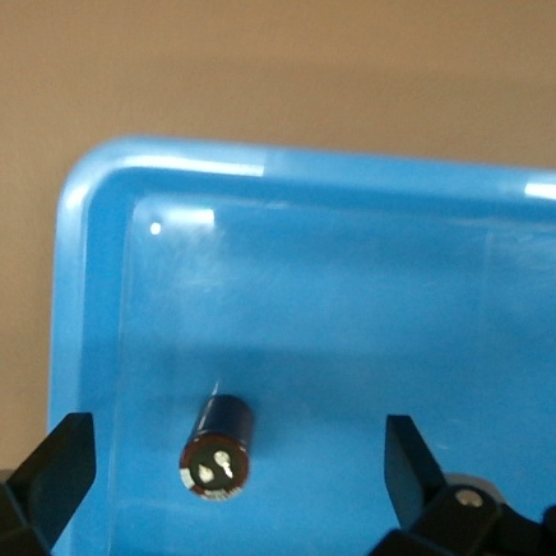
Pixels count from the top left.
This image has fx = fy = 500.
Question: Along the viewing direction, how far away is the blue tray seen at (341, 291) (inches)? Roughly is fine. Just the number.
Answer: 10

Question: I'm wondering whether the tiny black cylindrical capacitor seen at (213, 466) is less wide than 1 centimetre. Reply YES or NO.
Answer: NO

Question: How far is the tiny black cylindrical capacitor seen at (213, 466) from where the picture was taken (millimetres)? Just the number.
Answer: 201

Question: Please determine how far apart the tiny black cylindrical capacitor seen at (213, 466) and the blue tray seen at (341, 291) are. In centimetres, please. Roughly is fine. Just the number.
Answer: 10

